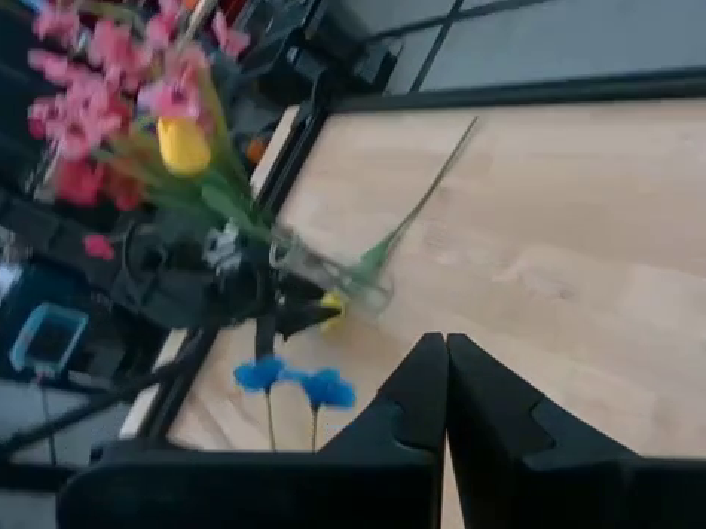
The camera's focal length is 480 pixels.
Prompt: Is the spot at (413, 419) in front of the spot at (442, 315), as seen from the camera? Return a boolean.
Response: True

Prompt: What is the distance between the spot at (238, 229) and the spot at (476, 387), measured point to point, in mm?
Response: 401 mm

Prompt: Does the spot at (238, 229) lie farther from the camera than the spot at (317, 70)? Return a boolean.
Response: False

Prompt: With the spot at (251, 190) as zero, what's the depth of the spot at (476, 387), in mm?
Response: -355 mm

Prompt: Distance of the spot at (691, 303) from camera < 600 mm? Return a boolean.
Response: True

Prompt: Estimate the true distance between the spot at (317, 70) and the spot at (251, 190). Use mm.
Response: 2143 mm

